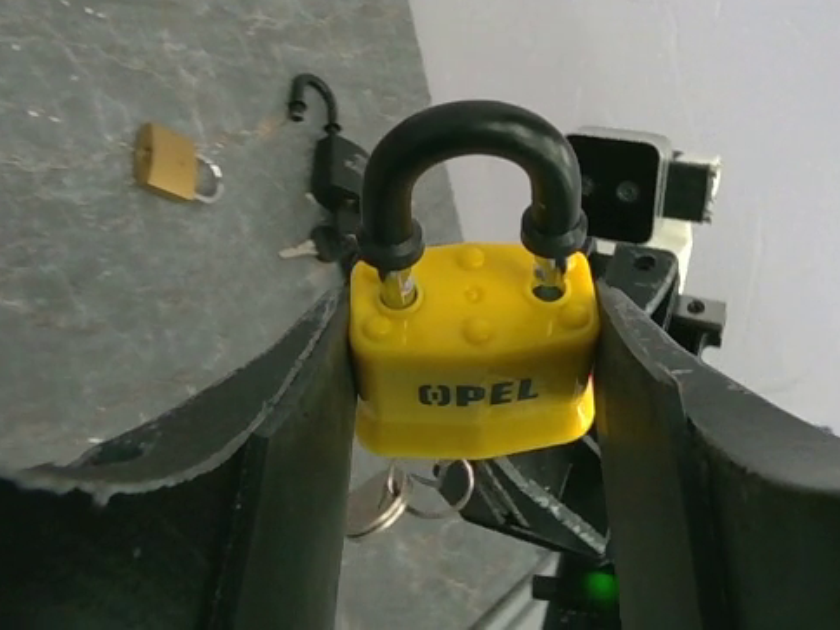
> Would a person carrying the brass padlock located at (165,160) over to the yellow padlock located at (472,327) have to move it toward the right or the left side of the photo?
right
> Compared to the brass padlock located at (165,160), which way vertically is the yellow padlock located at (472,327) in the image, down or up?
down
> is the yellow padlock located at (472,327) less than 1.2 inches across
nope
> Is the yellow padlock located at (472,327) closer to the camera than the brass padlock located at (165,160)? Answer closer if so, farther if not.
closer
